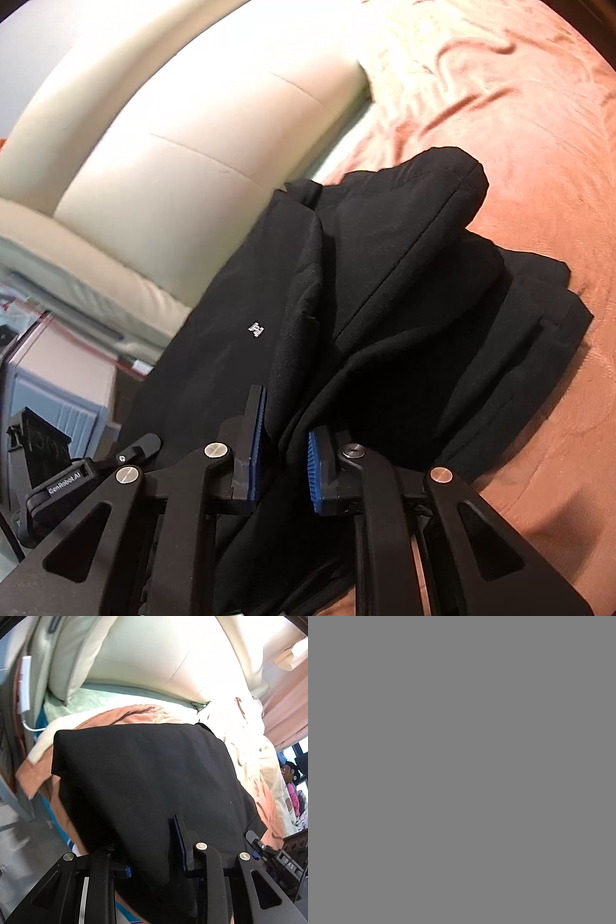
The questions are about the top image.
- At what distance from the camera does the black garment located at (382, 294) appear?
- roughly 10.1 cm
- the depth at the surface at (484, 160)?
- roughly 23.2 cm
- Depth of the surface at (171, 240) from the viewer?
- roughly 57.5 cm
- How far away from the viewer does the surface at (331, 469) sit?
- roughly 7.1 cm
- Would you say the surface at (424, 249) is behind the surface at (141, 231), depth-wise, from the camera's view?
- no
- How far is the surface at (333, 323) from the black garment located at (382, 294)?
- roughly 2.0 cm
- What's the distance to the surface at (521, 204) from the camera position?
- roughly 18.6 cm
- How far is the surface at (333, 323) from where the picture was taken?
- roughly 10.7 cm
